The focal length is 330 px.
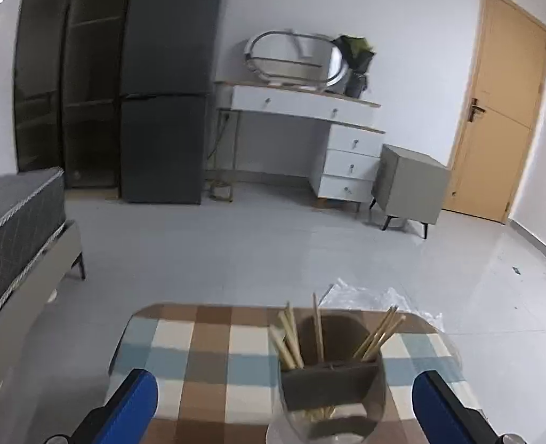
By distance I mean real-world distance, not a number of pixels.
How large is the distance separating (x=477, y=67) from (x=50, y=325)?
3.13m

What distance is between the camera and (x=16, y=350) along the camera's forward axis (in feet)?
2.03

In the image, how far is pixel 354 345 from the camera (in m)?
0.31

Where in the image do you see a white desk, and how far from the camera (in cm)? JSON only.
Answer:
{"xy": [307, 106], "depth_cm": 175.3}

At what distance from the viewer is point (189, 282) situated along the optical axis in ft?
3.97

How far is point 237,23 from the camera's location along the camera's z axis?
1.91 metres

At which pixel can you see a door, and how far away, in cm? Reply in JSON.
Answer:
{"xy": [505, 110], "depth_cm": 225.4}

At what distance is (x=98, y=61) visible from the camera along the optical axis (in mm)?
1527

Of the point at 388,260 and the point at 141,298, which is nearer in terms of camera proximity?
the point at 141,298

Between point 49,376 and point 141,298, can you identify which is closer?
point 49,376

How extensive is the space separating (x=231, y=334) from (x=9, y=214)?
0.68 meters

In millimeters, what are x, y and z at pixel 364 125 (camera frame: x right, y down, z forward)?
(529, -584, 1838)

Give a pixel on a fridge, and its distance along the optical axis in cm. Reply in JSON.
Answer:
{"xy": [170, 82], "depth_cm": 155.7}

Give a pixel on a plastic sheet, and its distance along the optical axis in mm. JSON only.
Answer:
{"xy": [364, 297], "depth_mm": 1228}

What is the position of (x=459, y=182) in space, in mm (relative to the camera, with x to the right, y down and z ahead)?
(1597, -411, 2520)

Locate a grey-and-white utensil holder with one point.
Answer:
(327,415)

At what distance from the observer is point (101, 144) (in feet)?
5.73

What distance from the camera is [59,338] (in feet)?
2.74

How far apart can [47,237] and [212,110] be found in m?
1.21

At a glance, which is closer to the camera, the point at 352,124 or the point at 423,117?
the point at 352,124

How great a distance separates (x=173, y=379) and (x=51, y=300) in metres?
0.88

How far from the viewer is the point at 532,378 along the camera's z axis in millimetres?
876
